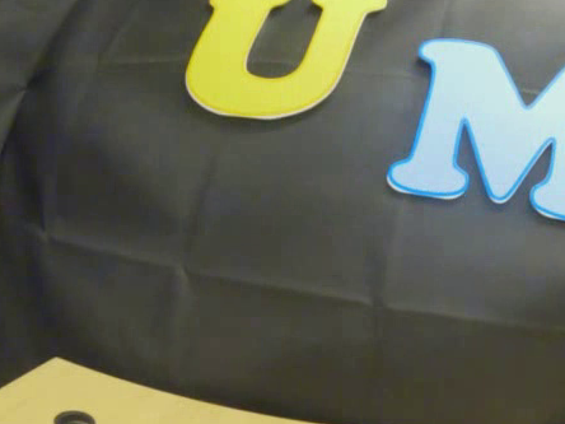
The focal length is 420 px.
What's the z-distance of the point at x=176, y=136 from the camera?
29.1 in
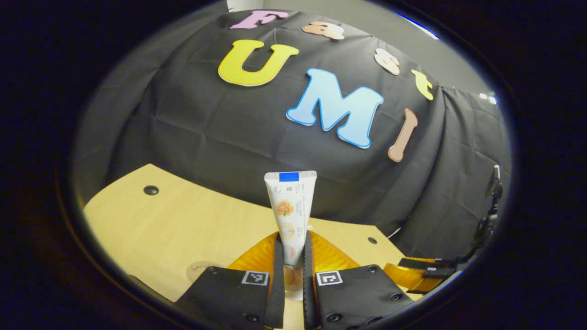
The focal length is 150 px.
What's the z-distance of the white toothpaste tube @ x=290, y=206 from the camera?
3.7 in
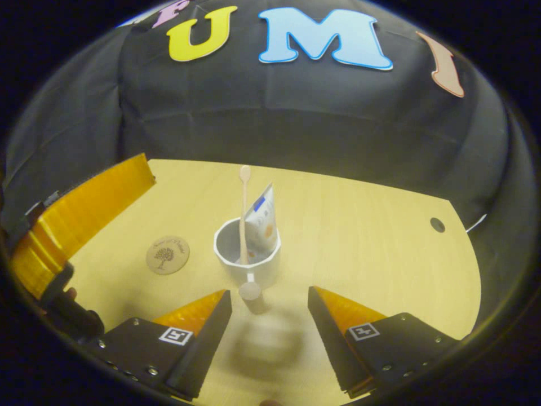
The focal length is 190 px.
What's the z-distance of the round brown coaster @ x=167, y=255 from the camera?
11.1 in
